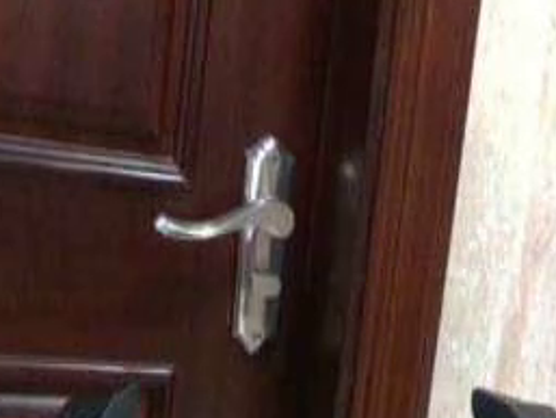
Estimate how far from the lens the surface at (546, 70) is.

approx. 22.8 in

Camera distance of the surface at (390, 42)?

approx. 21.2 in

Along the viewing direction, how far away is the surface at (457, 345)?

approx. 23.1 in

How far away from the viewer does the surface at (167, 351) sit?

approx. 24.0 in

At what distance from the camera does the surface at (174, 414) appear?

approx. 24.4 in

